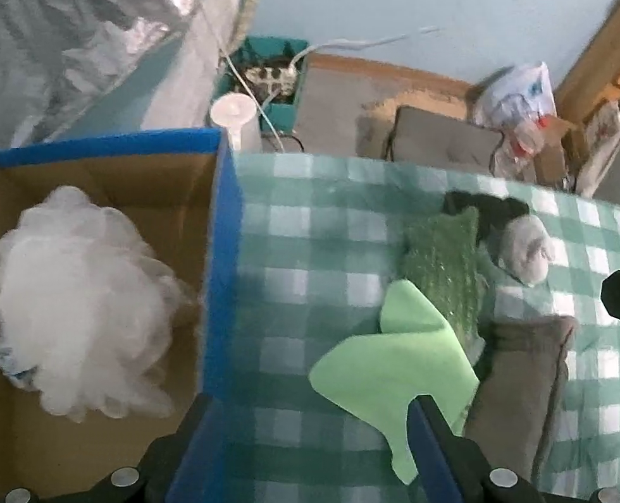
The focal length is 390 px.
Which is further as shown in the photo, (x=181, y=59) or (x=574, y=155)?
(x=574, y=155)

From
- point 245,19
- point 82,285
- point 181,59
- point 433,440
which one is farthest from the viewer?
point 245,19

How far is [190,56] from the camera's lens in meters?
0.894

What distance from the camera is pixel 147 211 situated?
339mm

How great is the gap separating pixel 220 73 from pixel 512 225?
1.098m

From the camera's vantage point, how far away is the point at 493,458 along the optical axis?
0.779 ft

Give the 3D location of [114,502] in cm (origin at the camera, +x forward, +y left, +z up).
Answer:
(6.1, 4.1, -5.1)

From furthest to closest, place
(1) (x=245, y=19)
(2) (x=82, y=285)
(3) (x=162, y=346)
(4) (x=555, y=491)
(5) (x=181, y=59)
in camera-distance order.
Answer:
(1) (x=245, y=19) > (5) (x=181, y=59) > (4) (x=555, y=491) > (3) (x=162, y=346) > (2) (x=82, y=285)

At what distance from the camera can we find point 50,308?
19.1 centimetres

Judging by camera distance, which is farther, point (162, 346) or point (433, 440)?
point (162, 346)

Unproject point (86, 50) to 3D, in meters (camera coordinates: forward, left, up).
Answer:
(0.391, 0.284, 0.269)

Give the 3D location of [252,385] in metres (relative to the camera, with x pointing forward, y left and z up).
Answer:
(0.291, 0.046, -0.105)

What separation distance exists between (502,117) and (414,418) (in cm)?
129.5

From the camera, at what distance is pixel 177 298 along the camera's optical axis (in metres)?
0.240

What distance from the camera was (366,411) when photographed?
28.0 cm

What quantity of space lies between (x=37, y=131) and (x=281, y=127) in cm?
89.0

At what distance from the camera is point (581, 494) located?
0.254 metres

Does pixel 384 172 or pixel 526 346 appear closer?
pixel 526 346

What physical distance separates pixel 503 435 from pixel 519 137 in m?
1.051

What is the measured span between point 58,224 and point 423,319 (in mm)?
258

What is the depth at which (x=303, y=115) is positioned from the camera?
126.2cm

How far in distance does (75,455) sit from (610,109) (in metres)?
1.468

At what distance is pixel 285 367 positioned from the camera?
29.7 cm
